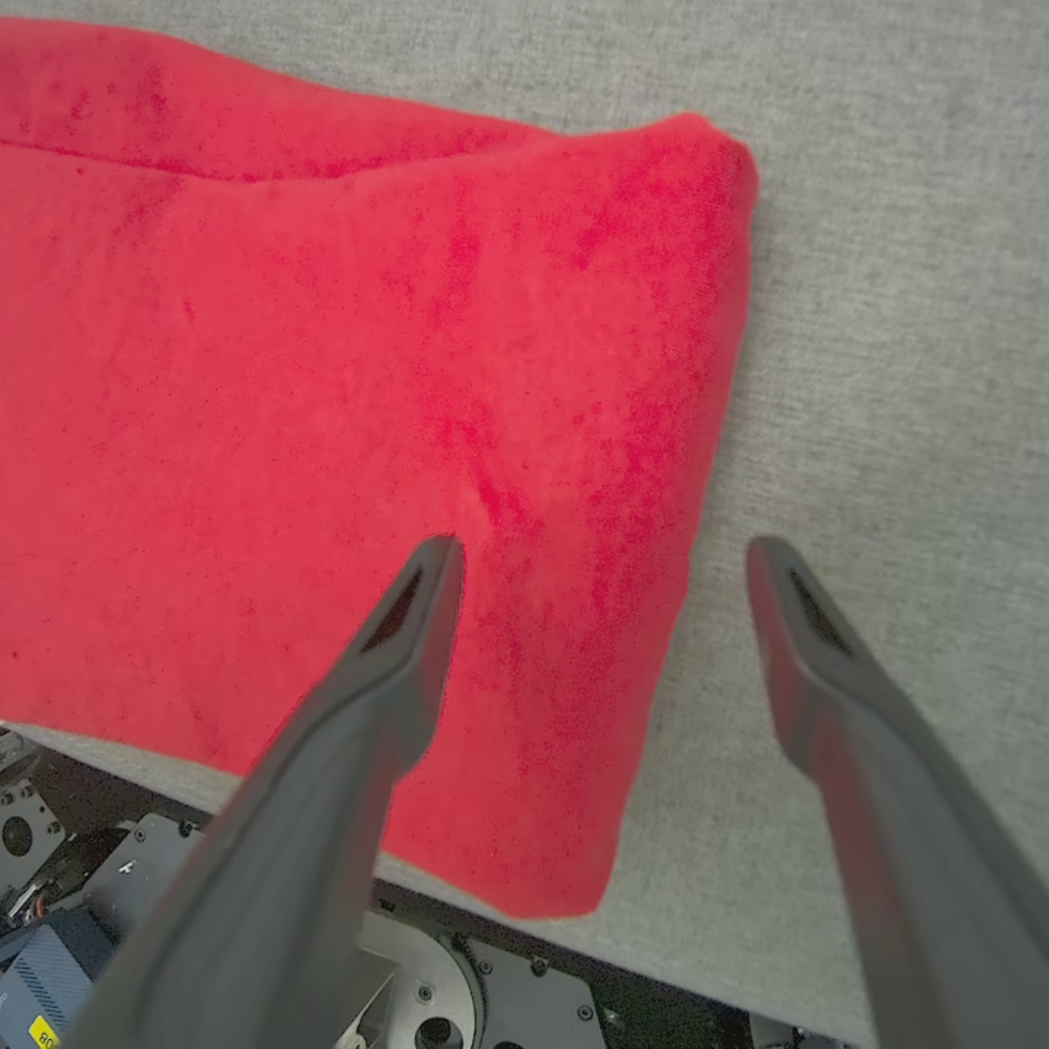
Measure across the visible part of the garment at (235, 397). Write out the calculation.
Actual size ≈ 15.7 cm
Opposite edges: (157, 751), (305, 83)
Apparent size = √((305 − 157)² + (751 − 83)²) = 684 px
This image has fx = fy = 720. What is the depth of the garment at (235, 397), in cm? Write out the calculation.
Depth = focal length × actual size ÷ apparent size = 720 × 15.7 ÷ 684 = 16.5 cm
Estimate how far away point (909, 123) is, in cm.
14.5
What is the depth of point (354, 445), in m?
0.155
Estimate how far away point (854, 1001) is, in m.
0.171
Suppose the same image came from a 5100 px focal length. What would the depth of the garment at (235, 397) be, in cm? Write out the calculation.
Depth = focal length × actual size ÷ apparent size = 5100 × 15.7 ÷ 684 = 117.1 cm
